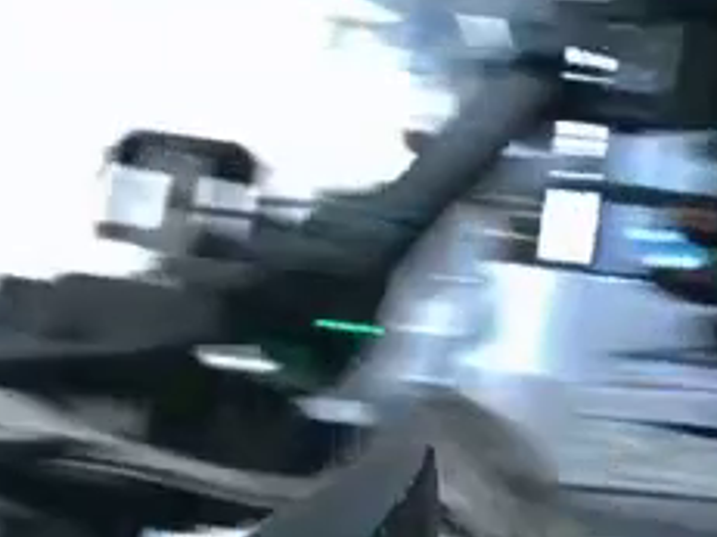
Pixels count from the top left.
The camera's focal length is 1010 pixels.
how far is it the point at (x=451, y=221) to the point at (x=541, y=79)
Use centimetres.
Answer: Close to 9 centimetres.
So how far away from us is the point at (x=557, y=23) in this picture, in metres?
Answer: It's roughly 0.49 metres from the lens.
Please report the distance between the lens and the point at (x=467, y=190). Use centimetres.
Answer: Looks like 44 centimetres.
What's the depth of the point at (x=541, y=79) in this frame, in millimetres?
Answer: 477 millimetres, roughly.
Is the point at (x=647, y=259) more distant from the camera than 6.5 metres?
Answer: no
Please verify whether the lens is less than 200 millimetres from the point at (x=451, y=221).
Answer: no
